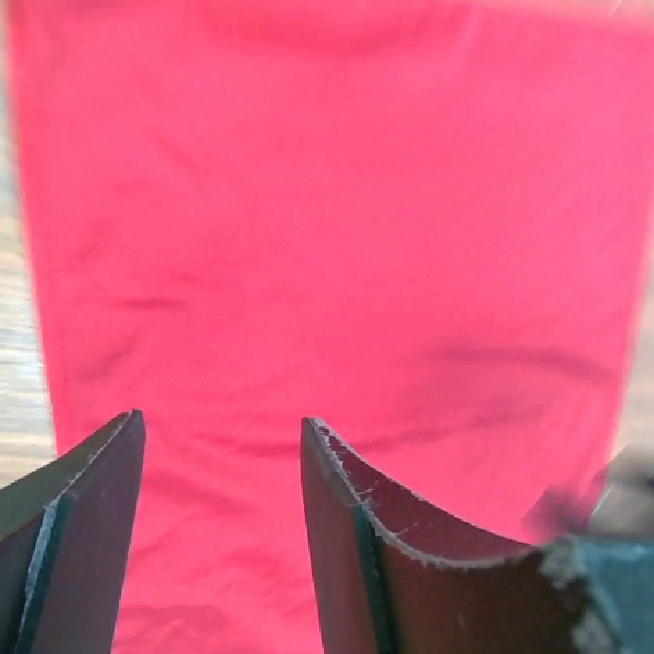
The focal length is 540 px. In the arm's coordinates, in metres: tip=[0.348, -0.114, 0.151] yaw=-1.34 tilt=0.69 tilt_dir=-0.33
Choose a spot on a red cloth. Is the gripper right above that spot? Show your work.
Red cloth: pixel (367, 215)
Going straight down, the gripper lands at: (117, 315)
Gap right in the picture ~ 0.149 m
Gap up in the picture ~ 0.047 m
Picture right, in the arm's axes = (cos(yaw), sin(yaw)) = (cos(-1.34), sin(-1.34)) = (0.229, -0.973)
Picture up, in the arm's axes = (-sin(yaw), cos(yaw)) = (0.973, 0.229)
Move = gap right * picture right + gap up * picture up = 0.149 * (0.229, -0.973) + 0.047 * (0.973, 0.229) = (0.080, -0.134) m
New position = tip + move = (0.348, -0.114) + (0.080, -0.134) = (0.428, -0.248) m
Length of the move = sqrt(0.080**2 + (-0.134)**2) = 0.156 m
Lined up (within 0.02 m)? 0.156 >= 0.02, so no
